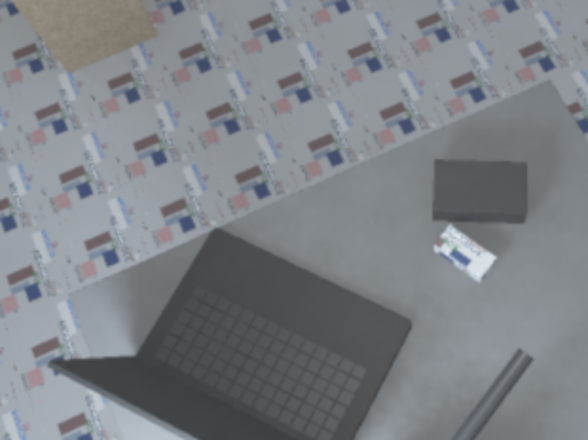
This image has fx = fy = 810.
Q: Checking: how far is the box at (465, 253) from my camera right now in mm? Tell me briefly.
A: Around 1078 millimeters.
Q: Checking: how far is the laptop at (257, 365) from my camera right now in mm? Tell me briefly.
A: Around 1080 millimeters.
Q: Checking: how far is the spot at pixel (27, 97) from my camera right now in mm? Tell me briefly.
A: Around 2242 millimeters.
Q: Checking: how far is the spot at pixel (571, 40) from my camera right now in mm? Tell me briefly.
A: Around 2050 millimeters.
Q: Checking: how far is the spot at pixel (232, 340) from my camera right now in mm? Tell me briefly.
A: Around 1099 millimeters.
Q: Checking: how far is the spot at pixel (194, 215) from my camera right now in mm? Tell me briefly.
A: Around 2037 millimeters.
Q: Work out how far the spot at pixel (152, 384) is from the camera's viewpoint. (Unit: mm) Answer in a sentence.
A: It's about 1009 millimeters away.
